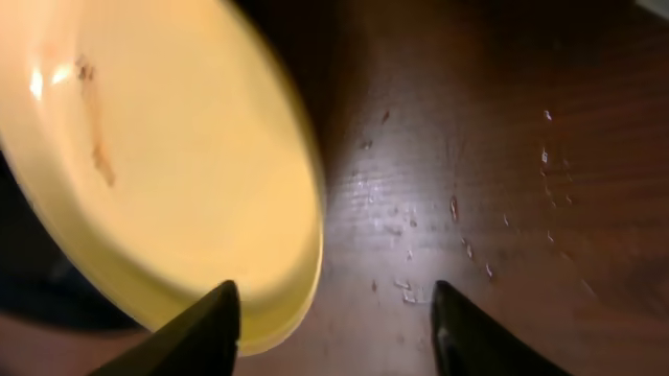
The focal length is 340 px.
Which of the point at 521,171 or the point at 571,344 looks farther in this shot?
the point at 571,344

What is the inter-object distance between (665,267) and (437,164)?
11.9 cm

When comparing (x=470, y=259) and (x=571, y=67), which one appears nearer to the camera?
(x=571, y=67)

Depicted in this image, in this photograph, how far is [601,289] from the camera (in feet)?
0.56

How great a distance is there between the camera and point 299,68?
0.14m

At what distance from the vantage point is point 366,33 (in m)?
0.13

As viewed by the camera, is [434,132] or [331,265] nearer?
[434,132]

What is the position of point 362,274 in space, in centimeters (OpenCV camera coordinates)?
(1.8, 5.3, 20.4)

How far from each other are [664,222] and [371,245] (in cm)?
13.2

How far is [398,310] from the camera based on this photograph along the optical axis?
21.3 centimetres

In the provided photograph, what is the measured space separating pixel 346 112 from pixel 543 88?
7.8 cm

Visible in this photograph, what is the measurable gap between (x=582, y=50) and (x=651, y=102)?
0.03 metres

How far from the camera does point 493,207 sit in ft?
0.53

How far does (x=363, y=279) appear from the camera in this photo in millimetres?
206

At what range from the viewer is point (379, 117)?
150 mm

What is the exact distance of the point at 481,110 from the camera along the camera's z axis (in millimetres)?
138

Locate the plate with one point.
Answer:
(157, 157)

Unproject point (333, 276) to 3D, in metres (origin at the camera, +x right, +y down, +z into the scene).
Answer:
(0.002, 0.055, 0.209)
